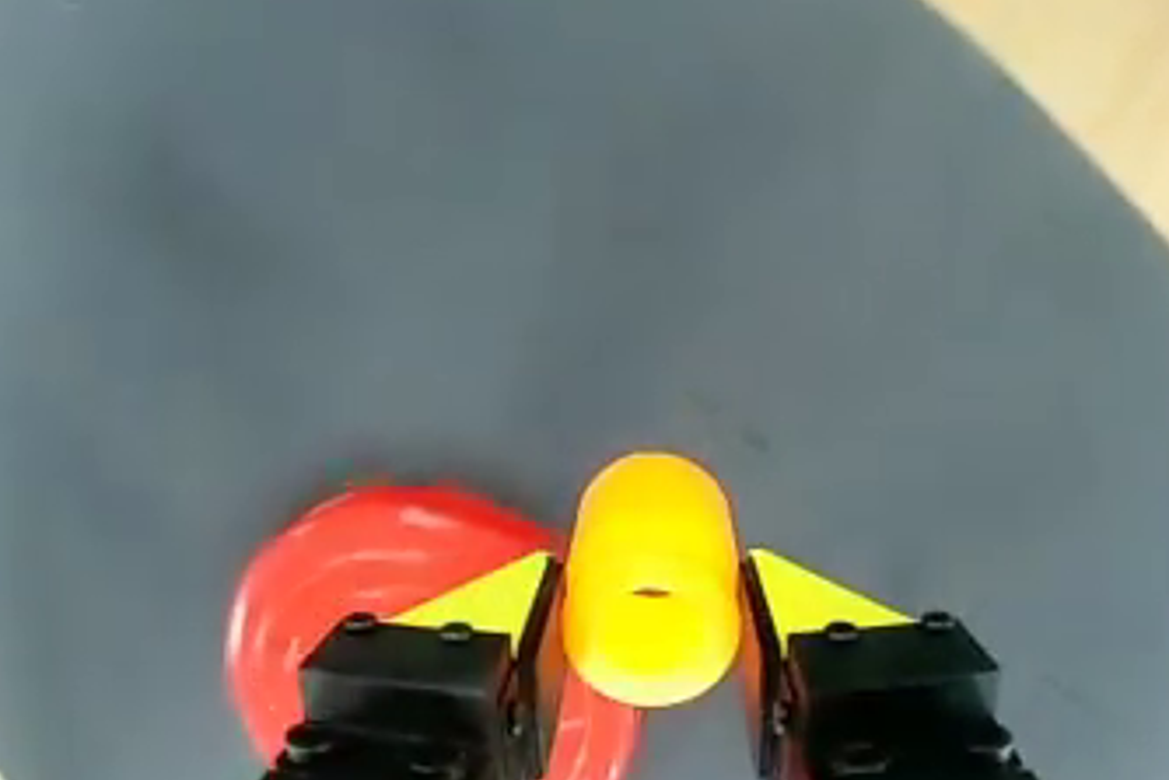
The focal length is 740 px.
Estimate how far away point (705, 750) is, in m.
0.265
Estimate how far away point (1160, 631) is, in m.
0.273
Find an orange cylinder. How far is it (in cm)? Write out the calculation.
Position in the image: (652, 575)
Edges: (568, 580), (740, 580)
Apparent size = 740 - 568 = 172 px
True size ≈ 2.6 cm
Depth = focal length · true size / apparent size = 740 · 2.6 / 172 = 11.2 cm
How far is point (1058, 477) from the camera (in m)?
0.275
